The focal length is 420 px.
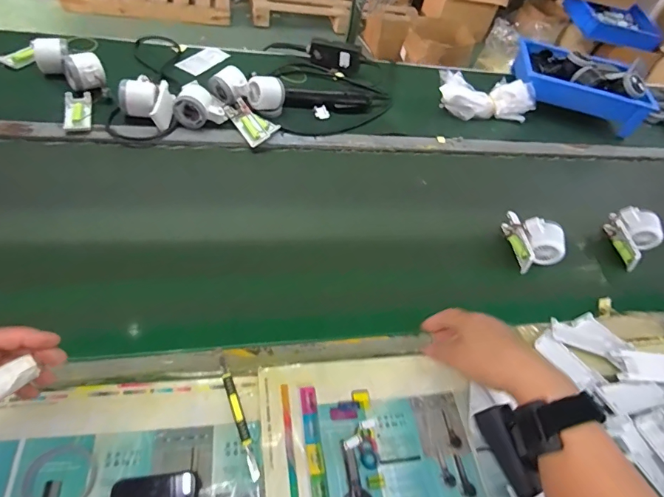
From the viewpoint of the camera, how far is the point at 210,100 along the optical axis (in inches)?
30.41

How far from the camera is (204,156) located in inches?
29.00

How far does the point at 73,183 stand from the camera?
2.089ft

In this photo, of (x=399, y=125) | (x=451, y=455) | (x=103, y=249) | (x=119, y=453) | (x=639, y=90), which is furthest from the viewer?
(x=639, y=90)

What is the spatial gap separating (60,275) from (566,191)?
904 millimetres

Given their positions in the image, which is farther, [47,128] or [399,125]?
[399,125]

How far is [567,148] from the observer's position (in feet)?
3.181

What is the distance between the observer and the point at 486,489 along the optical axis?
0.451 metres

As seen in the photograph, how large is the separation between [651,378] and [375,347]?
35.8 cm

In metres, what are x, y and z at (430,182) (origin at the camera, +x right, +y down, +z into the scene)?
(0.187, -0.125, 0.797)

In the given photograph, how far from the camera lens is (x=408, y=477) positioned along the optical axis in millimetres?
447

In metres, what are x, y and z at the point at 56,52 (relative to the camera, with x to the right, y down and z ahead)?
(-0.494, -0.351, 0.751)

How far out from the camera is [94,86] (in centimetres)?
75.0

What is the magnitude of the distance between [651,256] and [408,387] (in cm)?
57.2

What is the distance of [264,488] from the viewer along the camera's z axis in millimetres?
413

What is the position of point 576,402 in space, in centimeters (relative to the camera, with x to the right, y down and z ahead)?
(17.4, 11.0, 29.7)

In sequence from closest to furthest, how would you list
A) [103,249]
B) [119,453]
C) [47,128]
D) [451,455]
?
[119,453], [451,455], [103,249], [47,128]

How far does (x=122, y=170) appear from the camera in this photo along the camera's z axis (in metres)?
0.681

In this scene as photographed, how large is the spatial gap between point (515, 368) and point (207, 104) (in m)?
0.673

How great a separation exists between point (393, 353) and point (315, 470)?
0.169 m

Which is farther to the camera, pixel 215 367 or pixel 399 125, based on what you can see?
pixel 399 125

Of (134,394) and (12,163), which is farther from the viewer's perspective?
(12,163)

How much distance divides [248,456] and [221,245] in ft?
0.936
